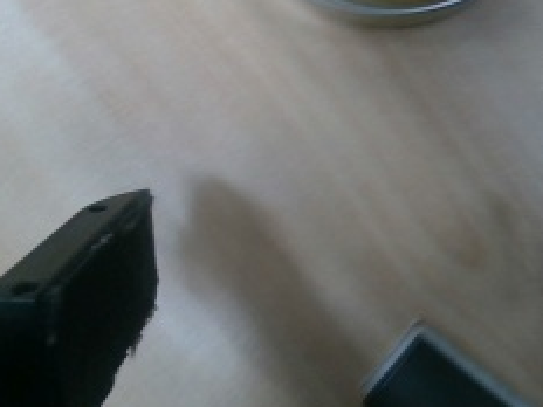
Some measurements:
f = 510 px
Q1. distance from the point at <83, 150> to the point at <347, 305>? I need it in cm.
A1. 7.0

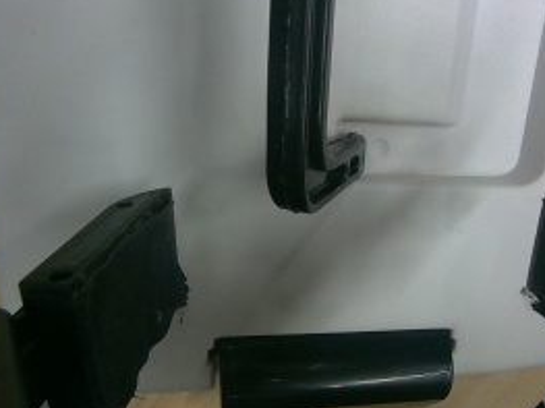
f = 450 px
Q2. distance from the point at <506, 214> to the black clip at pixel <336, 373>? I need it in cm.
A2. 6.9

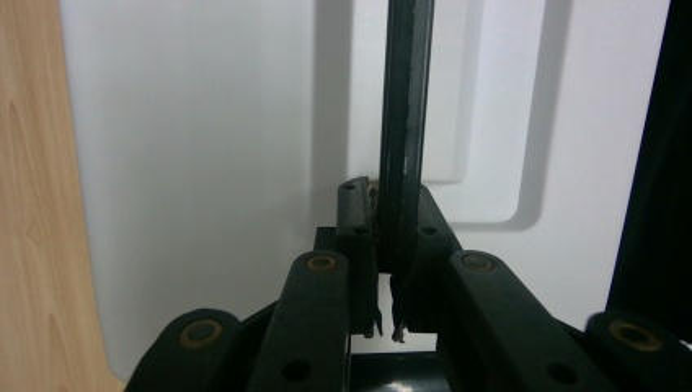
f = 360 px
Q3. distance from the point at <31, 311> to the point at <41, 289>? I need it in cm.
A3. 2.3

